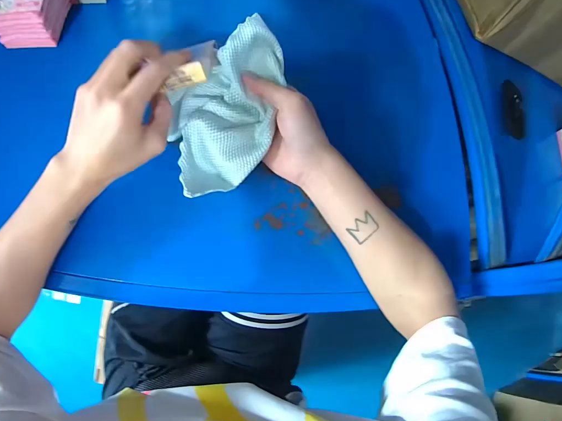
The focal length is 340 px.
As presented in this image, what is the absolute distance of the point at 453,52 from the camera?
0.484 m

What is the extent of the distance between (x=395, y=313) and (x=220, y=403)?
22.1 centimetres

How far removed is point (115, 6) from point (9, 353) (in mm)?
442

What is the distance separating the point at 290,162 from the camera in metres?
0.329

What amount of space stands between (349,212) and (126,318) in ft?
1.189

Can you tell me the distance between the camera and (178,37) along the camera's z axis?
0.380 metres

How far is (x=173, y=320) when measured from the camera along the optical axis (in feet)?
1.599

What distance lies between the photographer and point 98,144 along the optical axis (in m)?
0.226

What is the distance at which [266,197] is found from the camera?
1.148 ft

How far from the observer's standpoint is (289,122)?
303 mm

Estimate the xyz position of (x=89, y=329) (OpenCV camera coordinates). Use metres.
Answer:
(-0.641, 0.452, 1.010)

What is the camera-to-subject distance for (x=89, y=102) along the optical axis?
0.215 meters

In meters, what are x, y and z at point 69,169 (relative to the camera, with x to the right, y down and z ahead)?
(-0.171, -0.031, 0.235)

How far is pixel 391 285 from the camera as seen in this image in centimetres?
32.7

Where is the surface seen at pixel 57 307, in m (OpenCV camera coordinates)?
(-0.842, 0.419, 1.083)
